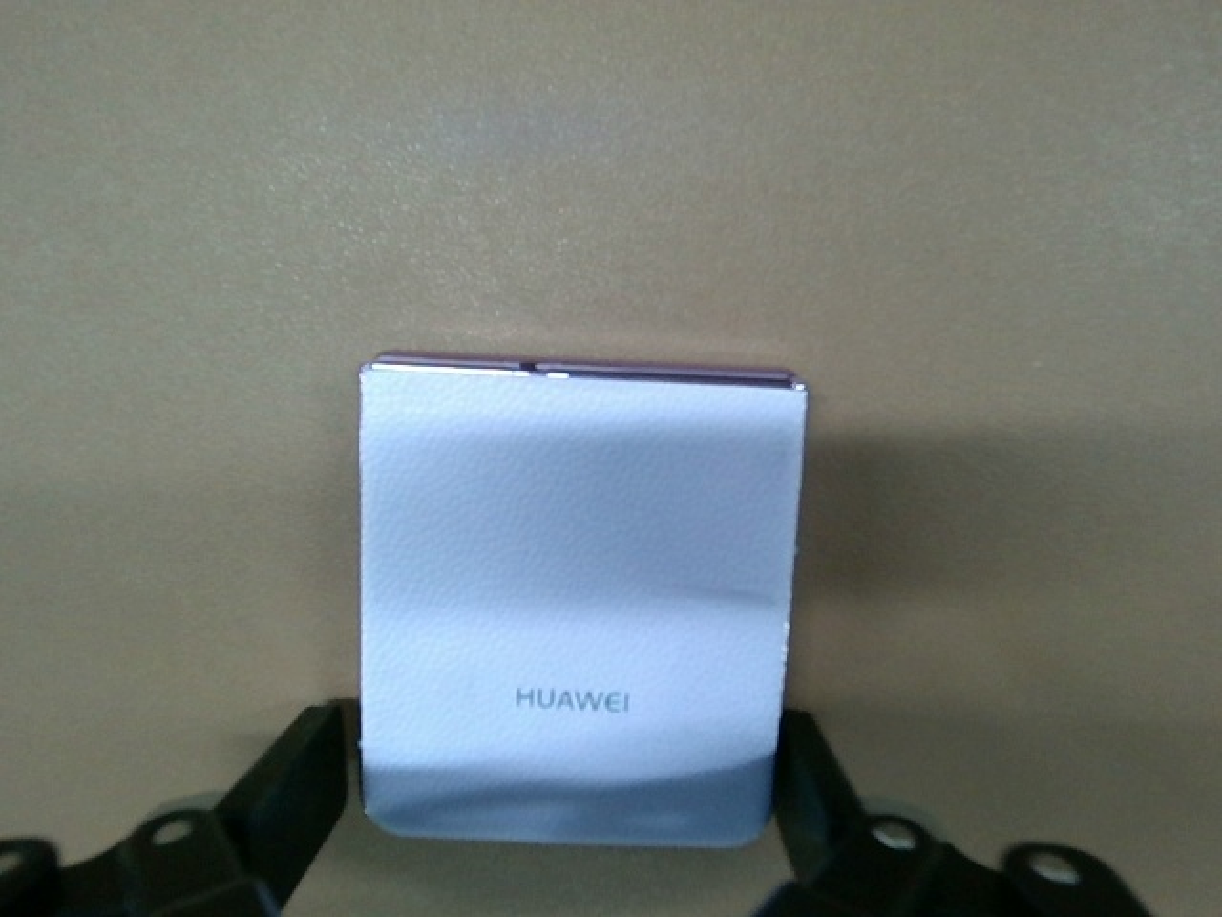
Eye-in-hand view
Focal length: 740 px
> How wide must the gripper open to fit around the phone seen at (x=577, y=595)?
7.5 cm
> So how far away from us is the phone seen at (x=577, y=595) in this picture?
12.8 cm
